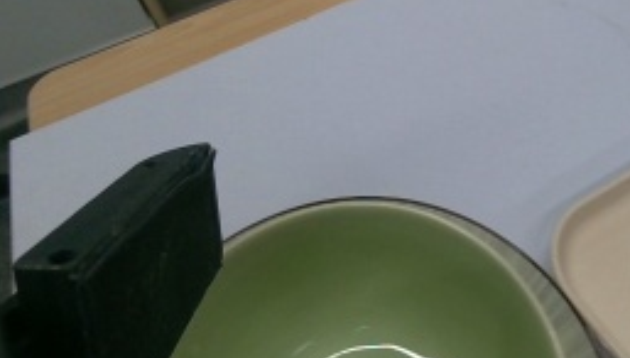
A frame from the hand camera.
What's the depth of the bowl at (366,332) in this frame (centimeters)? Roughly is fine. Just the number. 21
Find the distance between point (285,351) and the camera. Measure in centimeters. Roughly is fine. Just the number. 21
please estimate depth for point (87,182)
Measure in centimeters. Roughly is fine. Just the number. 32
